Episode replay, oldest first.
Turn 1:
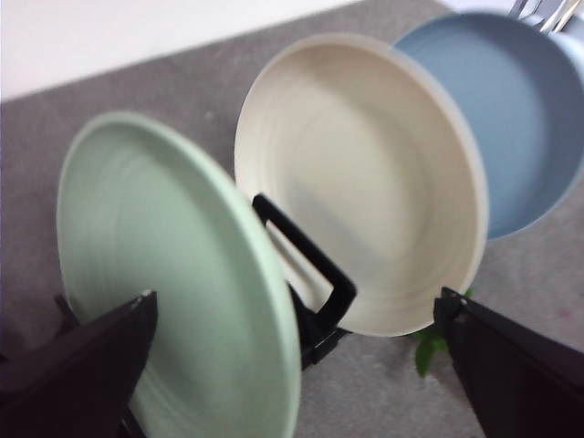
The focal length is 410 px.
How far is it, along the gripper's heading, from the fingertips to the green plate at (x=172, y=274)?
Approx. 3.3 inches.

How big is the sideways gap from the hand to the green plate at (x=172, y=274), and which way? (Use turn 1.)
I'd say 2.7 inches left.

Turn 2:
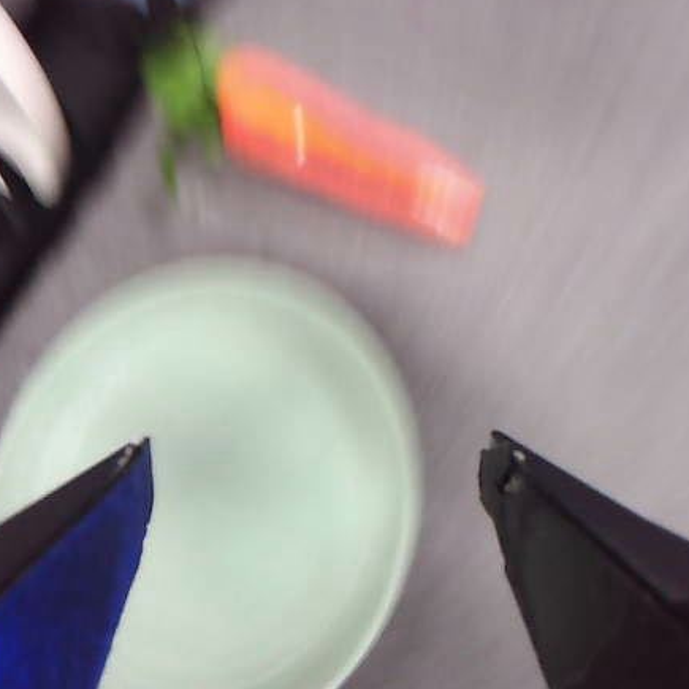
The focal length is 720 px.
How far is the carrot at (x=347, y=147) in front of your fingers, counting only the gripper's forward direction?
Around 9.1 inches to go.

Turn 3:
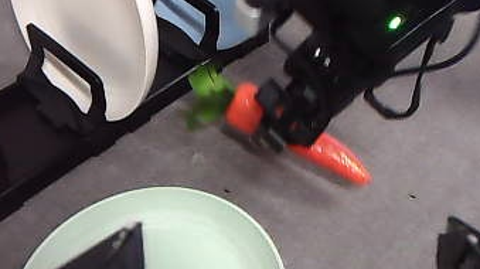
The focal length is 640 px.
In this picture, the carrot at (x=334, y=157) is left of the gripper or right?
Easy: right.

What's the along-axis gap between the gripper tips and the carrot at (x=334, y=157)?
Around 15.7 inches forward.

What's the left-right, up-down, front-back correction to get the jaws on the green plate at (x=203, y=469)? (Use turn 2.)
Approximately 2.1 inches left, 4.6 inches down and 7.0 inches forward.

